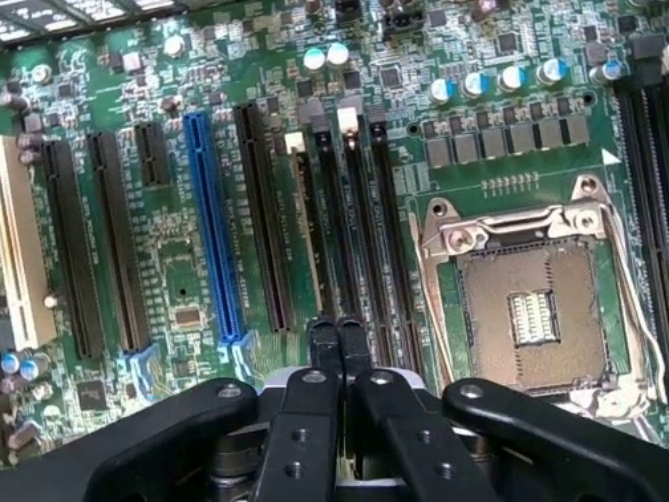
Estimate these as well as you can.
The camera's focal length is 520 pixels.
Q1. Sorting the ram and the empty processor socket by pixel x in ascending order, which comes first, the empty processor socket or the ram?
A1. the ram

Q2. If this photo were printed on clear film and viewed from the back, would the ram be on the right or left of the empty processor socket?
A2. right

